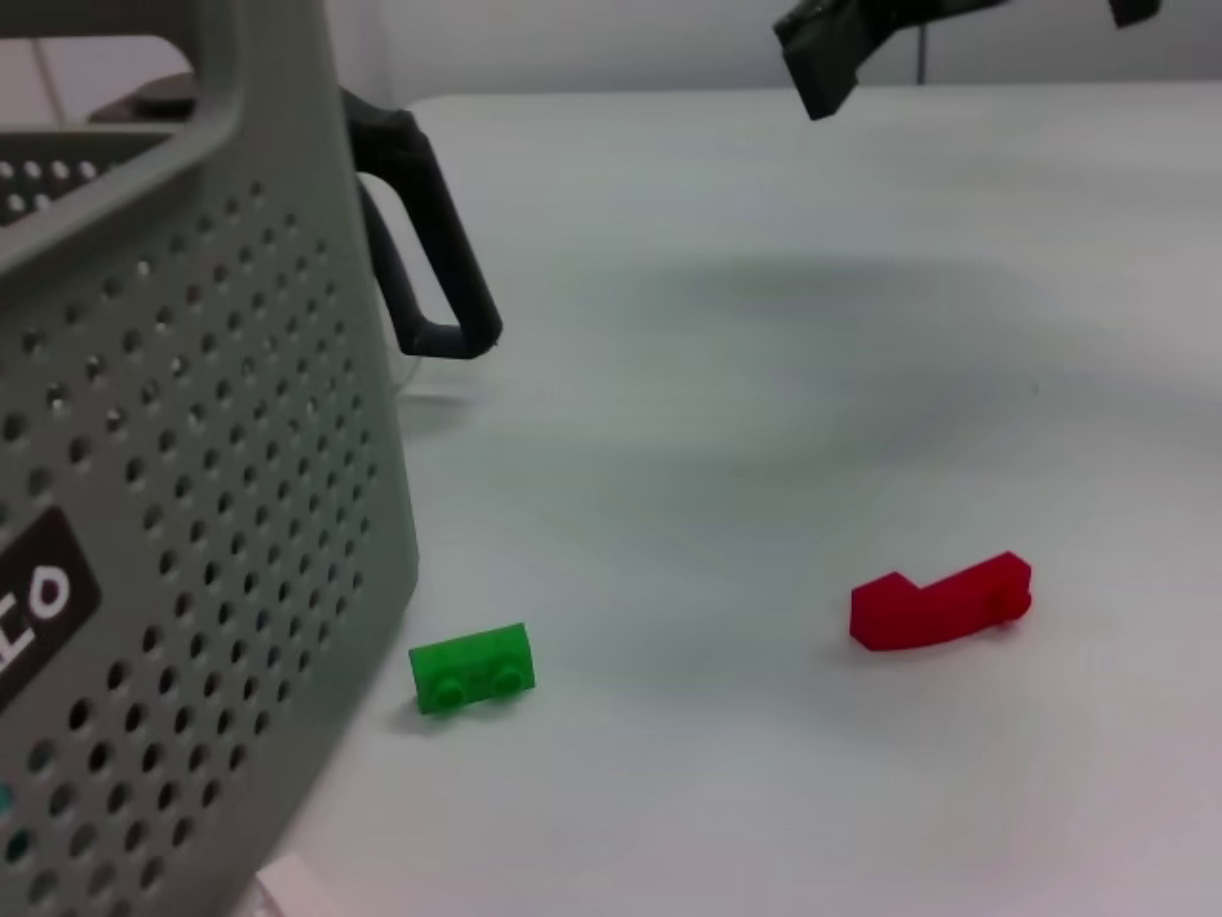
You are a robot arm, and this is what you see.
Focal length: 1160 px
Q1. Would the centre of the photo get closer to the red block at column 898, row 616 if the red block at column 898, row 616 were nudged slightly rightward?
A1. No

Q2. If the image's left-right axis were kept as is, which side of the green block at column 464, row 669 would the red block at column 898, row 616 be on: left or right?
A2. Right

